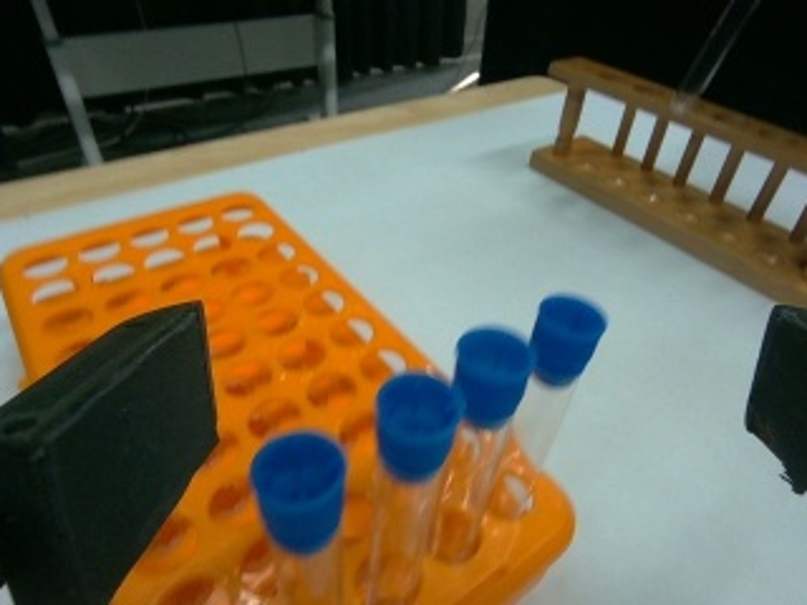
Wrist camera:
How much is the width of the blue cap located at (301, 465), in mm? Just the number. 14
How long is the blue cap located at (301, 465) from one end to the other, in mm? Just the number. 21
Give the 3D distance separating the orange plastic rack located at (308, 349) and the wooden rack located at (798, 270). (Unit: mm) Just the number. 310
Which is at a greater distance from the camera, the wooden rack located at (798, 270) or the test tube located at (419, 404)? wooden rack
